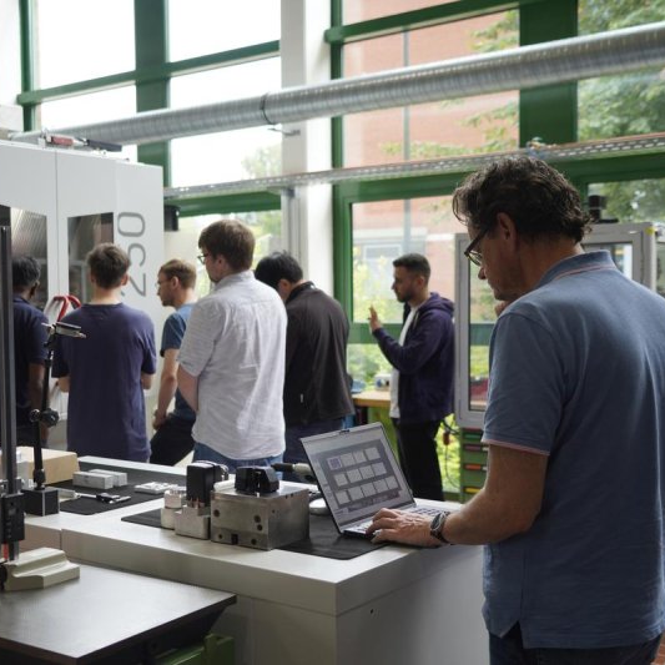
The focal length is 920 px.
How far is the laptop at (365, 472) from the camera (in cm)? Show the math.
Edges: (323, 433), (368, 534)
Actual size ≈ 23.4 cm
Size in pixels = √((368 − 323)² + (534 − 433)²) = 111 px
Depth = focal length × actual size ÷ size in pixels = 920 × 23.4 ÷ 111 = 193.9 cm
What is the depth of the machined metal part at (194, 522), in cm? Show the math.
Edges: (174, 522), (210, 522)
Actual size ≈ 7.3 cm
Size in pixels = 210 − 174 = 36 px
Depth = focal length × actual size ÷ size in pixels = 920 × 7.3 ÷ 36 = 186.6 cm
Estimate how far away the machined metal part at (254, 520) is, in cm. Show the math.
Edges: (210, 516), (309, 516)
Actual size ≈ 19.4 cm
Size in pixels = 309 − 210 = 99 px
Depth = focal length × actual size ÷ size in pixels = 920 × 19.4 ÷ 99 = 180.3 cm
